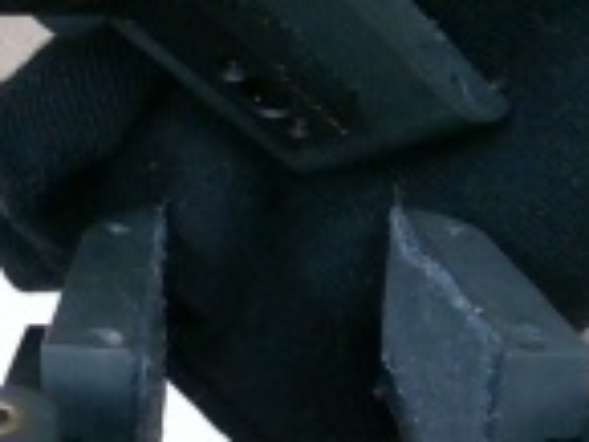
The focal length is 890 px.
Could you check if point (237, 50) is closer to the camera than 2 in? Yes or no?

no

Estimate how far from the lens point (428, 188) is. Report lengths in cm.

10.0 cm

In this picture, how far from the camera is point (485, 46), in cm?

9.6 cm

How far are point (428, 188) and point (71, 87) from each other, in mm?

42 mm

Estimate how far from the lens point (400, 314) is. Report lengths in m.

0.088 m

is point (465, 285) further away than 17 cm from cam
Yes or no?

no

